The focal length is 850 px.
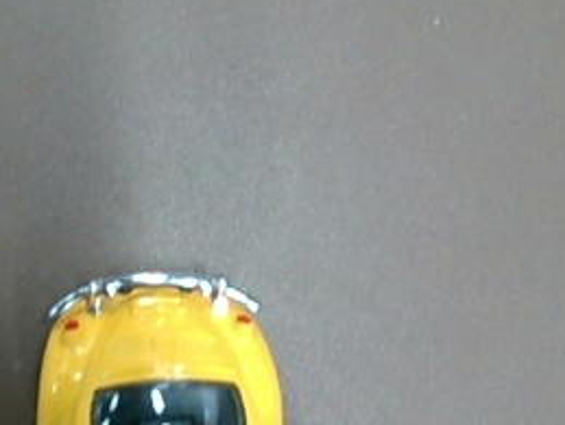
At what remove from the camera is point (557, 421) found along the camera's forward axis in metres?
0.18

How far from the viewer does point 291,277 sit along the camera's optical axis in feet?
0.57

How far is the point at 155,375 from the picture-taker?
0.14 m

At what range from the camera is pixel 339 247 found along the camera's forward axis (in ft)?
0.57

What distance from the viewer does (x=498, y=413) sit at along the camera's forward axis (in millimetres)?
181

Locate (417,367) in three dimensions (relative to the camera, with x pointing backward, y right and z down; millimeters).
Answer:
(-177, 28, 32)

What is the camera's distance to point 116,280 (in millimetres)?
162

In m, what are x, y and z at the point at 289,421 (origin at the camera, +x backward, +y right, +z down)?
(-0.170, 0.001, 0.042)

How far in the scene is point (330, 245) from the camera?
17.5 centimetres

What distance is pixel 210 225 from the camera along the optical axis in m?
0.17

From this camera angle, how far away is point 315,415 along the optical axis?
172 millimetres

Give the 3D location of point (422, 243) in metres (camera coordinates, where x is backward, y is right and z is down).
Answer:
(-0.180, 0.029, 0.007)
